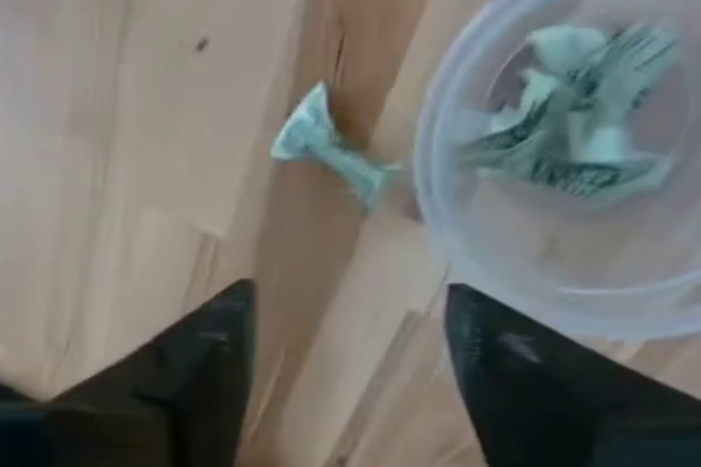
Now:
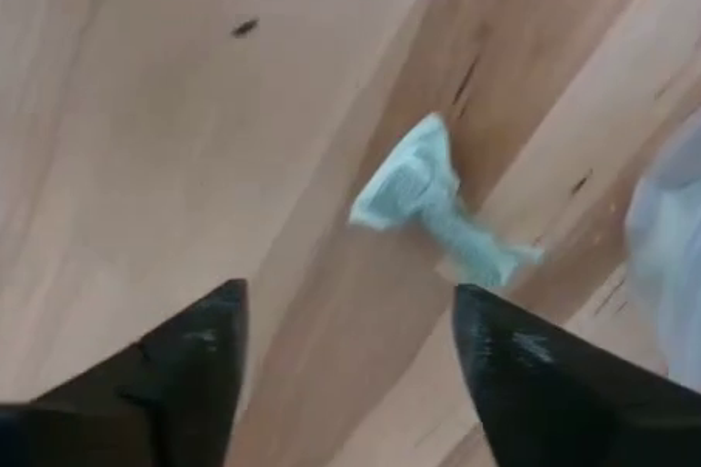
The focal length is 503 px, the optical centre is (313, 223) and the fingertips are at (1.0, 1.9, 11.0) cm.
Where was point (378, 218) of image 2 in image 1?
[285, 154]
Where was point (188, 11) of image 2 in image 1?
[170, 39]
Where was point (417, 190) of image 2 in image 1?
[307, 132]
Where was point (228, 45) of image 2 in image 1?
[194, 58]
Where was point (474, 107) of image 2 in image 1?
[349, 70]
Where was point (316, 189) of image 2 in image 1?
[261, 143]
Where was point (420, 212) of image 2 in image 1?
[309, 146]
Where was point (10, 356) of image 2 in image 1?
[109, 273]
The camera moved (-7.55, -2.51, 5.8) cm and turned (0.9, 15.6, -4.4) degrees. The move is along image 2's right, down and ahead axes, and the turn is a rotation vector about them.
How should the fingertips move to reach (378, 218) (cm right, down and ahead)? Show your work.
Same point in image 1: (285, 154)
Lens distortion: small
Corrected for the turn = (285, 154) rotated by (-0.9, -15.6, 4.4) degrees = (148, 151)
Disparity in x = 148 - 378 = -230 px
Pixels from centre = 148 - 313 = -165 px
Depth = (focal length * move right - pixels from centre * move ahead) / disparity = (503 * (-7.55) - (-165) * 5.8) / (-230) = (-3797.65 - (-957)) / (-230) = -2840.65 / (-230) = 12.4 cm
Right of the camera = (x - centre x) * depth / focal length = (378 - 313) * 12.4 / 503 = 1.6 cm
Down from the camera = (y - centre y) * depth / focal length = (218 - 223) * 12.4 / 503 = -0.1 cm
From the fingertips = (right, down, depth) - fingertips = (1.6, -0.1, 12.4) - (1.0, 1.9, 11.0) = (0.6, -2.0, 1.4) cm
Between the fingers? no
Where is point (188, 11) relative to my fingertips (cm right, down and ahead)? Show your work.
Same point in image 1: (170, 39)
Lens distortion: small
Corrected for the turn = (170, 39) rotated by (-0.9, -15.6, 4.4) degrees = (24, 9)
Disparity in x = 24 - 188 = -164 px
Pixels from centre = 24 - 313 = -289 px
Depth = (focal length * move right - pixels from centre * move ahead) / disparity = (503 * (-7.55) - (-289) * 5.8) / (-164) = (-3797.65 - (-1676.2)) / (-164) = -2121.45 / (-164) = 12.9 cm
Right of the camera = (x - centre x) * depth / focal length = (188 - 313) * 12.9 / 503 = -3.2 cm
Down from the camera = (y - centre y) * depth / focal length = (11 - 223) * 12.9 / 503 = -5.4 cm
From the fingertips = (right, down, depth) - fingertips = (-3.2, -5.4, 12.9) - (1.0, 1.9, 11.0) = (-4.2, -7.3, 1.9) cm
Between the fingers? no
